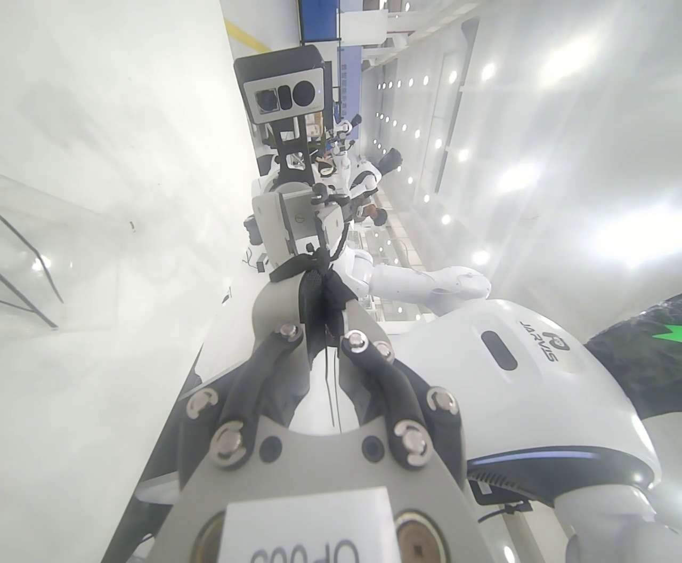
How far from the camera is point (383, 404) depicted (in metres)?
0.071

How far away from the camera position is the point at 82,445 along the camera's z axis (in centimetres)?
20.7

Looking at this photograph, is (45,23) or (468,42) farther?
(468,42)

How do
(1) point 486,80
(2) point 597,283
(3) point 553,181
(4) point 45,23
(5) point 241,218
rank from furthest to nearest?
(1) point 486,80
(3) point 553,181
(2) point 597,283
(5) point 241,218
(4) point 45,23

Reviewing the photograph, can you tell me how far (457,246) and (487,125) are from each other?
2.235 meters

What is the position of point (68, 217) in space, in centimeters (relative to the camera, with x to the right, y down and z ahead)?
(-22.3, -5.4, 20.4)

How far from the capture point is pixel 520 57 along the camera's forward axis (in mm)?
3682

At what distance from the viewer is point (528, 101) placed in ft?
11.847

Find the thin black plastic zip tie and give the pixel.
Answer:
(326,371)

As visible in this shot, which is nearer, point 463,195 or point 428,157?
point 463,195

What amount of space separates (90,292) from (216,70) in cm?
48.7

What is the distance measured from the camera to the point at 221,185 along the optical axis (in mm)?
477

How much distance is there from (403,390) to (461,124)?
6342mm

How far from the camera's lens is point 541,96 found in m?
3.453

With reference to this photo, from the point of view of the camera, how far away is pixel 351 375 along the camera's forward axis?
0.086 m

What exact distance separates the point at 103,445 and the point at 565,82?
17.346ft

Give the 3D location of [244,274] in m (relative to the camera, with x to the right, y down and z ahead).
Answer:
(-0.776, -0.050, 2.198)

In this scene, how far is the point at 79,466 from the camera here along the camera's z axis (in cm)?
20.3
